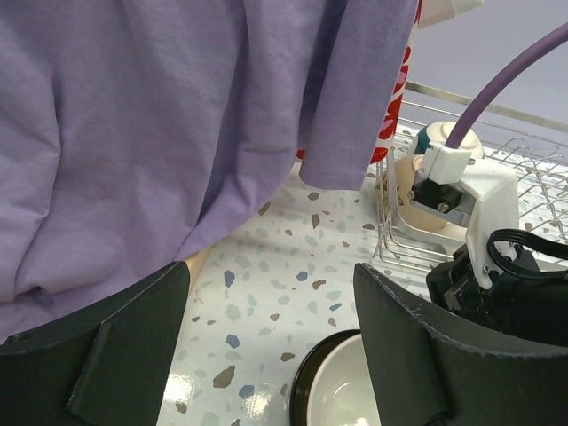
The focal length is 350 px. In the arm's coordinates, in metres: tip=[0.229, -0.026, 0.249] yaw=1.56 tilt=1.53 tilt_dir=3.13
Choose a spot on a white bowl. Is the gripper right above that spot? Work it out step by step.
White bowl: pixel (342, 395)
Where the gripper would land: (234, 397)
Error right in the image ≈ 0.092 m
Error up in the image ≈ -0.006 m
Image right, in the arm's axes = (cos(yaw), sin(yaw)) = (cos(1.56), sin(1.56)) = (0.011, 1.000)
Image up, in the arm's axes = (-sin(yaw), cos(yaw)) = (-1.000, 0.011)
Move = error right × image right + error up × image up = 0.092 × (0.011, 1.000) + (-0.006) × (-1.000, 0.011) = (0.007, 0.092) m
New position = tip + move = (0.229, -0.026) + (0.007, 0.092) = (0.236, 0.066) m
Length of the move = √(0.007² + 0.092²) = 0.092 m
Lined up (within 0.02 m)? 0.092 ≥ 0.02, so no
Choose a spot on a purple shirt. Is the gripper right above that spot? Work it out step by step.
Purple shirt: pixel (156, 115)
Where the gripper would land: (234, 397)
Error right in the image ≈ -0.090 m
Error up in the image ≈ 0.162 m
Image right, in the arm's axes = (cos(yaw), sin(yaw)) = (cos(1.56), sin(1.56)) = (0.011, 1.000)
Image up, in the arm's axes = (-sin(yaw), cos(yaw)) = (-1.000, 0.011)
Move = error right × image right + error up × image up = -0.090 × (0.011, 1.000) + 0.162 × (-1.000, 0.011) = (-0.163, -0.088) m
New position = tip + move = (0.229, -0.026) + (-0.163, -0.088) = (0.066, -0.114) m
Length of the move = √((-0.163)² + (-0.088)²) = 0.185 m
Lined up (within 0.02 m)? 0.185 ≥ 0.02, so no
